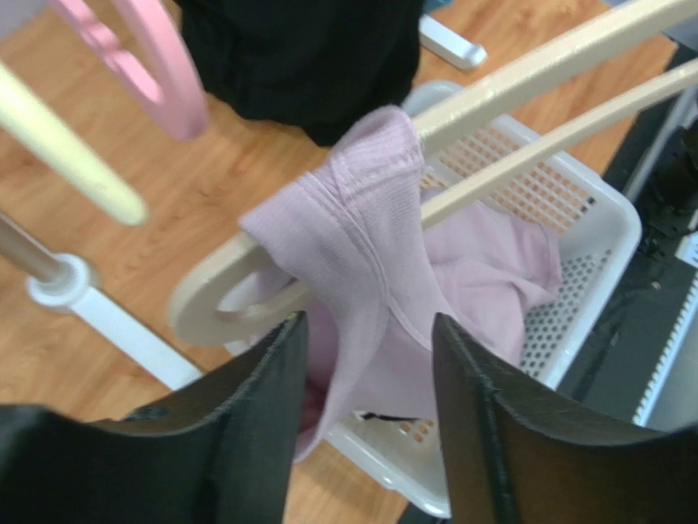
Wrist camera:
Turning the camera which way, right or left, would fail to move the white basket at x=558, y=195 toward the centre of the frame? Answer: left
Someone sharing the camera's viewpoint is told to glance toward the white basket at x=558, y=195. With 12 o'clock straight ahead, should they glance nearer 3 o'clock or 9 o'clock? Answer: 3 o'clock
